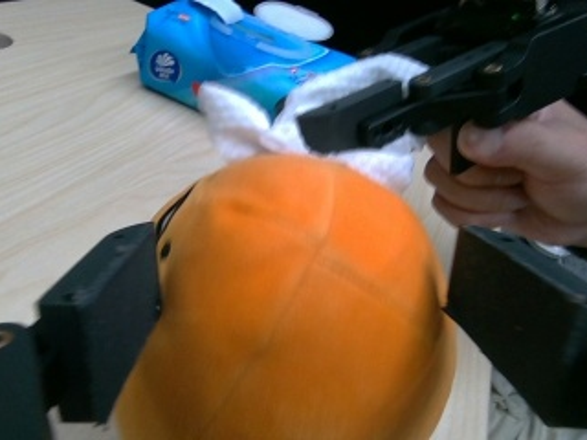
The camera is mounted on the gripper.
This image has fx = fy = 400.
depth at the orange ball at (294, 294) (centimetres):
8.2
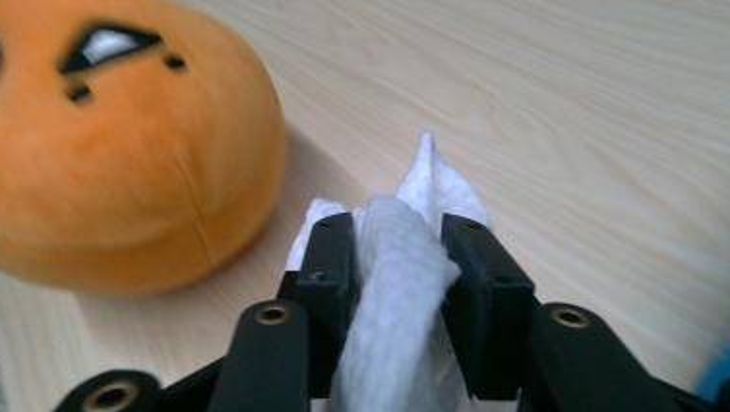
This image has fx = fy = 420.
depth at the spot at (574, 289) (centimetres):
15.5
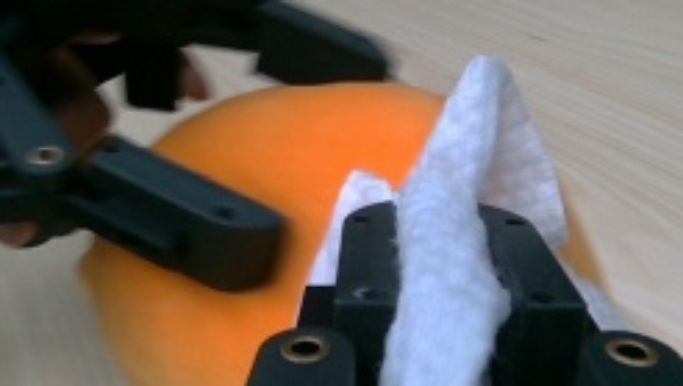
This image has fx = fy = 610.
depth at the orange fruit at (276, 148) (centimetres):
13.2
